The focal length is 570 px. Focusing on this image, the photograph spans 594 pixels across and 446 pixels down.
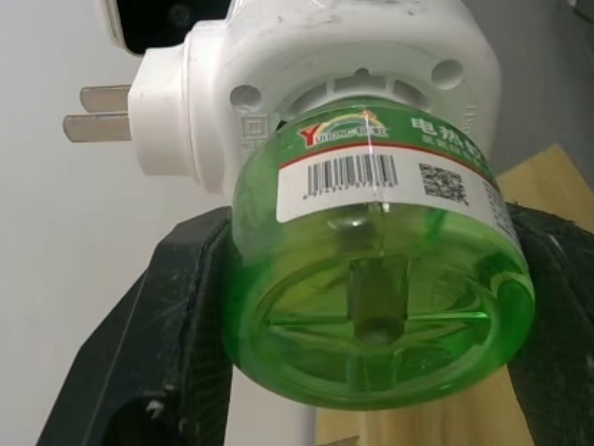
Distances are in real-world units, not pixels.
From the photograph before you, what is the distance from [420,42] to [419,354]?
0.170ft

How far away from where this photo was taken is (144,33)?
0.582 feet

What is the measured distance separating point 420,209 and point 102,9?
0.475 ft

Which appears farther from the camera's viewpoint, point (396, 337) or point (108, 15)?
point (108, 15)

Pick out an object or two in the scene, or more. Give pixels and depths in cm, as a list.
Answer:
- green translucent liquid bottle [370, 274]: 7.1 cm

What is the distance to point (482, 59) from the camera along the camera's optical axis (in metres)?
0.098

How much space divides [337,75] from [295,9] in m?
0.014

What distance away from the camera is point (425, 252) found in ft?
0.226

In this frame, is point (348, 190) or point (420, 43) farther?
point (420, 43)

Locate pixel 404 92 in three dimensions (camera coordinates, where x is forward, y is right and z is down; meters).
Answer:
(0.102, 0.020, -0.024)

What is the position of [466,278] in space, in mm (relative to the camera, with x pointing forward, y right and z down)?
(71, 21, 7)

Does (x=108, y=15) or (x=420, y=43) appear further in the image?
(x=108, y=15)

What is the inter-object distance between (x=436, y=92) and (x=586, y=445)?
0.061 metres

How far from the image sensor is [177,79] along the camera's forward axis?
0.362 ft

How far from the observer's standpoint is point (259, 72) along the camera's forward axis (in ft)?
0.321

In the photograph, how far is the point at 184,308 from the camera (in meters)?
0.066

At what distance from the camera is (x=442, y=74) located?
0.101m

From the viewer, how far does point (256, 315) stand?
74 millimetres
